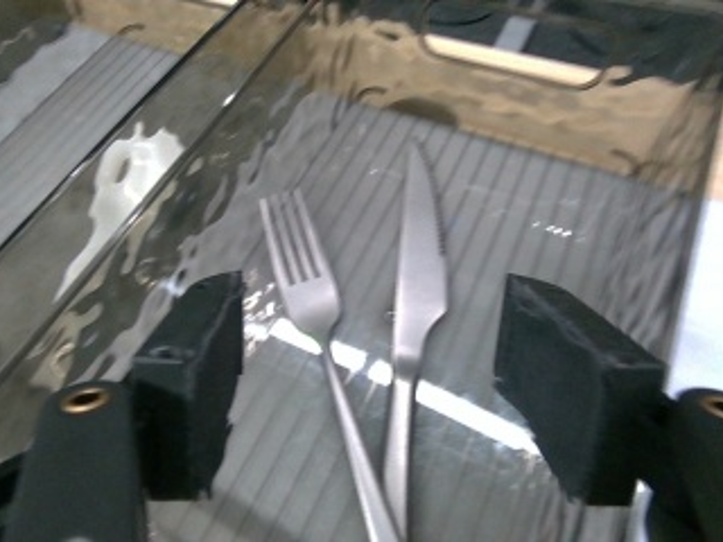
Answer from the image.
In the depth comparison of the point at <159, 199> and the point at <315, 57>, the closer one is the point at <159, 199>.
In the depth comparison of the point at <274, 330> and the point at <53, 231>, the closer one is the point at <53, 231>.
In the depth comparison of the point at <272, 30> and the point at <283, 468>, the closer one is the point at <283, 468>.
